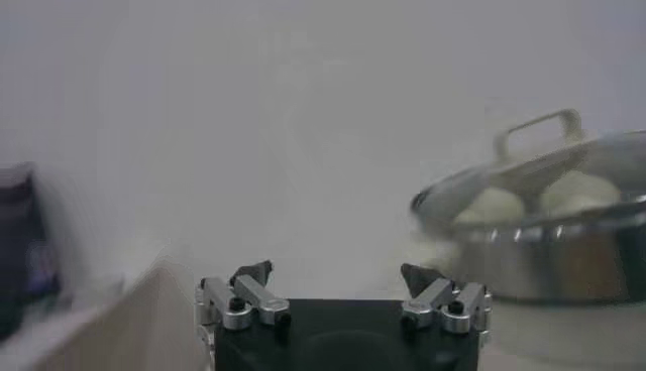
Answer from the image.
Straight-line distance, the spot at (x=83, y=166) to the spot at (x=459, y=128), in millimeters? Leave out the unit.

591

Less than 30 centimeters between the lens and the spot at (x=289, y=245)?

no

